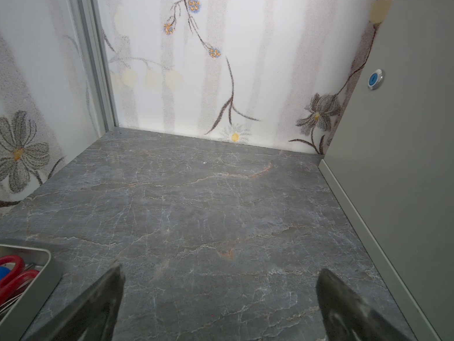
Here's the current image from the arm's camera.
* **the metal tray at (15, 322) lateral side vs the fingertips:** Left
* **TCP lateral offset to the wall covering at (15, 121):** 30 cm to the left
* **jaw tips to the wall covering at (15, 121) forward along the gripper's axis:** 22 cm
* **end effector to the metal tray at (15, 322) axial:** 2 cm
* **Tool tip up/down in camera frame to the wall covering at (15, 121):** Up
